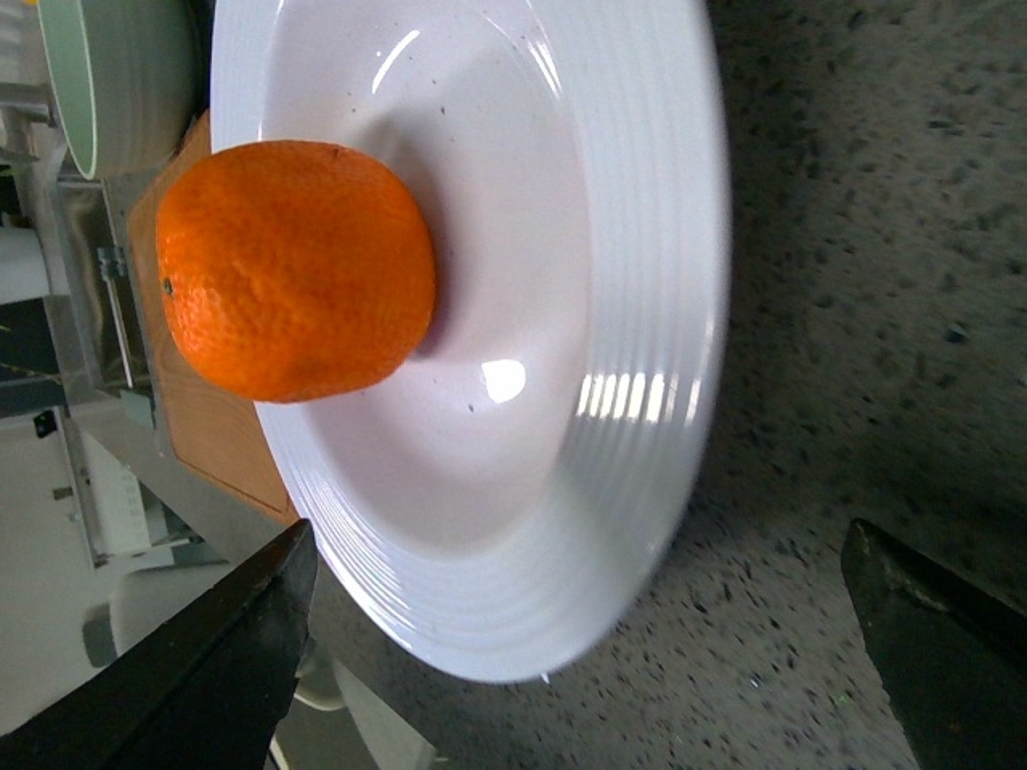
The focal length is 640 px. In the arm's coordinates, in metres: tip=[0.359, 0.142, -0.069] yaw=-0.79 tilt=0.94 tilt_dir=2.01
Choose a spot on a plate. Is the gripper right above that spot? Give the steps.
Plate: at (493, 496)
Spot straight below the gripper: (613, 518)
Offset right in the image ~ -0.060 m
Offset up in the image ~ -0.022 m (as if seen from straight overhead; perspective puts the point's pixel above the landing spot)
Image right, in the arm's axes = (cos(yaw), sin(yaw)) = (cos(-0.79), sin(-0.79)) = (0.704, -0.710)
Image up, in the arm's axes = (-sin(yaw), cos(yaw)) = (0.710, 0.704)
Move = offset right * image right + offset up * image up = -0.060 * (0.704, -0.710) + (-0.022) * (0.710, 0.704) = (-0.058, 0.027) m
Target = tip + move = (0.359, 0.142) + (-0.058, 0.027) = (0.301, 0.169) m
Distance to move = sqrt((-0.058)**2 + 0.027**2) = 0.064 m
Lined up (within 0.02 m)? 0.064 >= 0.02, so no
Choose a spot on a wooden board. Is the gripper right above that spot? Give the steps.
Wooden board: at (212, 424)
Spot straight below the gripper: (613, 518)
Offset right in the image ~ -0.390 m
Offset up in the image ~ -0.088 m (as if seen from straight overhead; perspective puts the point's pixel above the landing spot)
Image right, in the arm's axes = (cos(yaw), sin(yaw)) = (cos(-0.79), sin(-0.79)) = (0.704, -0.710)
Image up, in the arm's axes = (-sin(yaw), cos(yaw)) = (0.710, 0.704)
Move = offset right * image right + offset up * image up = -0.390 * (0.704, -0.710) + (-0.088) * (0.710, 0.704) = (-0.337, 0.215) m
Target = tip + move = (0.359, 0.142) + (-0.337, 0.215) = (0.022, 0.357) m
Distance to move = sqrt((-0.337)**2 + 0.215**2) = 0.400 m
Lined up (within 0.02 m)? 0.400 >= 0.02, so no
